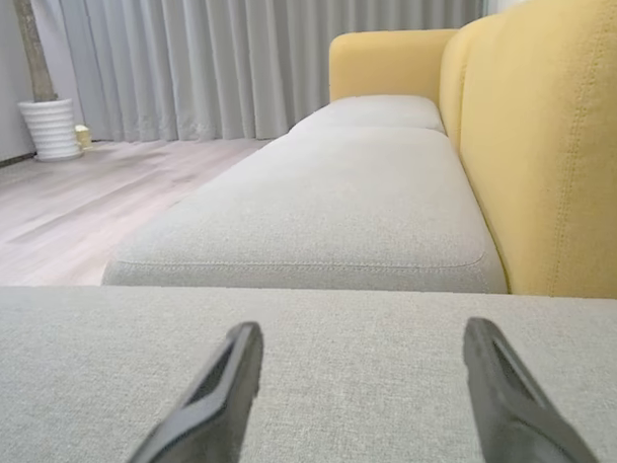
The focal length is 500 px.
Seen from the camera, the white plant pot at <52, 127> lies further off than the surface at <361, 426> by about 3187 mm.
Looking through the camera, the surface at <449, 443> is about 249 mm away.
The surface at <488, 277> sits 626 mm from the camera.
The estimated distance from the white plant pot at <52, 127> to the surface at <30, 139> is 274 mm.
